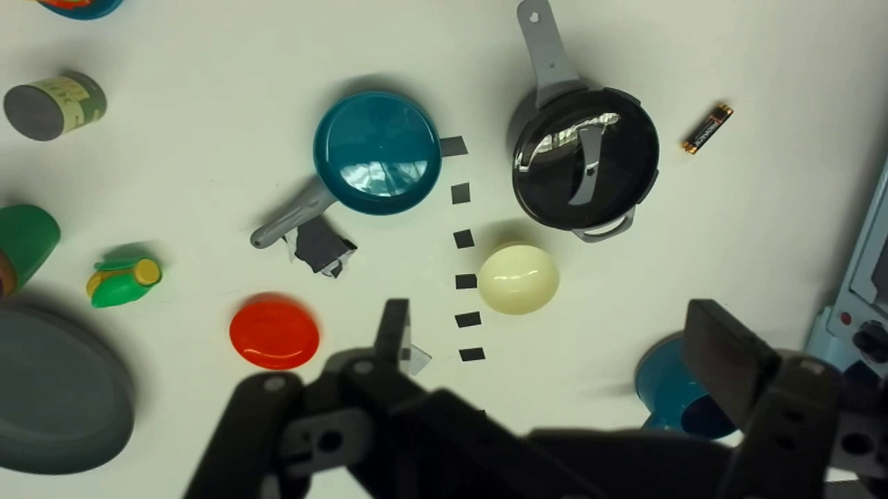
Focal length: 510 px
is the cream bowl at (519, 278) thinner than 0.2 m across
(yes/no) yes
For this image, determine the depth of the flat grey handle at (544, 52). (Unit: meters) around 0.371 m
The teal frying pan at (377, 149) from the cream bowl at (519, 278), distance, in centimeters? around 19.1 cm
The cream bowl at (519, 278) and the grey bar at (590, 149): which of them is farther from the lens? the cream bowl
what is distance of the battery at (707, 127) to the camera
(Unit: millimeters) around 456 mm
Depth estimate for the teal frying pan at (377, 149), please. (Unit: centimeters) around 47.0 cm
